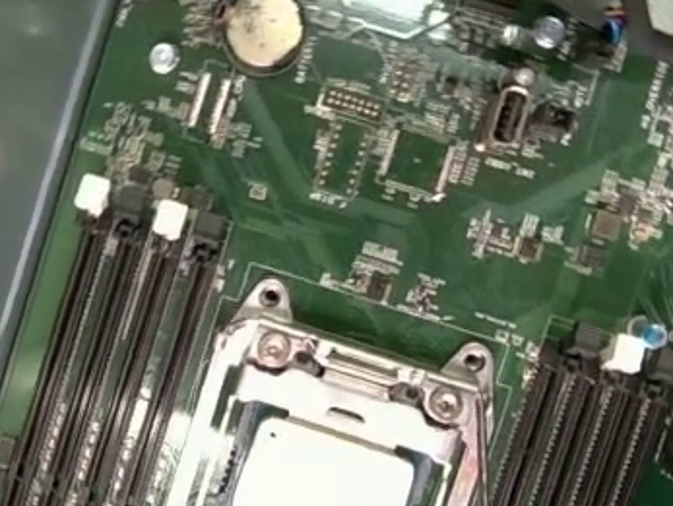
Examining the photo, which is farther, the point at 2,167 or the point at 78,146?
the point at 78,146

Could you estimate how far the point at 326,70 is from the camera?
0.671 ft

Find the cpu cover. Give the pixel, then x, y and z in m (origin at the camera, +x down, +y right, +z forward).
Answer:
(355, 382), at (0.033, 0.005, 0.201)

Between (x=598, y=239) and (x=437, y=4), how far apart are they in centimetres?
7.4

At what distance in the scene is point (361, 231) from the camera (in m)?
0.206

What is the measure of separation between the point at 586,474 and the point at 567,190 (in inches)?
2.89

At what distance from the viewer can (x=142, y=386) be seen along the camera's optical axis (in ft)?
0.661

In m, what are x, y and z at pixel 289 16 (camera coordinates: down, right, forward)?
(-0.061, -0.012, 0.198)

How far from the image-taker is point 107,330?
0.655 feet

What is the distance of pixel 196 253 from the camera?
0.192m

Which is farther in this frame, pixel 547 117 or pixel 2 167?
pixel 547 117

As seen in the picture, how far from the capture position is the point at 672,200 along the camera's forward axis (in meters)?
0.211

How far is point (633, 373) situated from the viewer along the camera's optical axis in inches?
7.93

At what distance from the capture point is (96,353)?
0.200 metres

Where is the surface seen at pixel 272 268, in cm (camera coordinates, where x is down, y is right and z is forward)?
(0.4, -1.7, 20.5)

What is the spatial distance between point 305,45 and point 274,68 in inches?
0.45

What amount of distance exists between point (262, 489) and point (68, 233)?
0.278 feet
